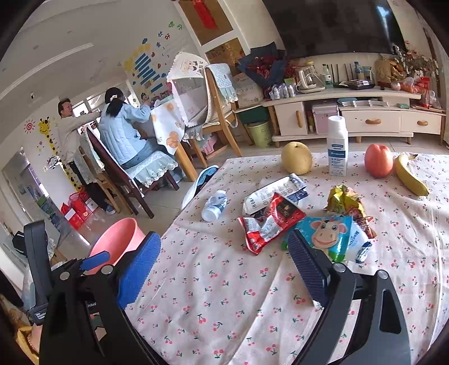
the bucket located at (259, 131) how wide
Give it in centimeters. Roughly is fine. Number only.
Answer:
19
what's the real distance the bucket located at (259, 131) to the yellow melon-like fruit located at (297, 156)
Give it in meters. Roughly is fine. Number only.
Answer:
1.26
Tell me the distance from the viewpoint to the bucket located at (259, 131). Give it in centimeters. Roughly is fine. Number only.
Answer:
154
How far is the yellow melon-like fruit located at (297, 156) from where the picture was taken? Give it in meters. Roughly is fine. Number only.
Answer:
0.38
